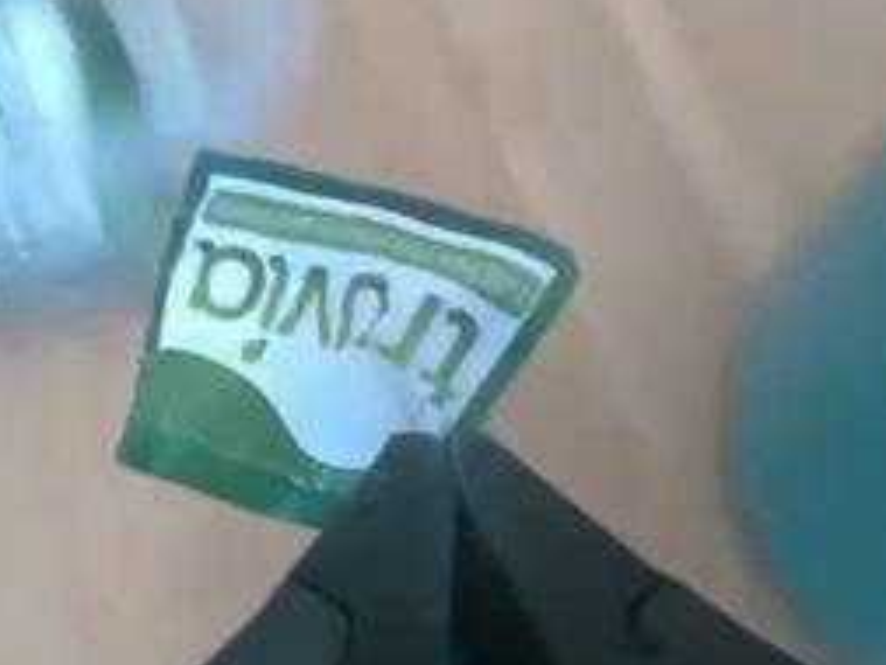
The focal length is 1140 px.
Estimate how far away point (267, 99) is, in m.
0.21
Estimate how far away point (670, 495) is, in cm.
18.4
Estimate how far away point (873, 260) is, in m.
0.14
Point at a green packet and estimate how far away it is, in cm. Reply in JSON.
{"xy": [358, 306], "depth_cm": 11.5}
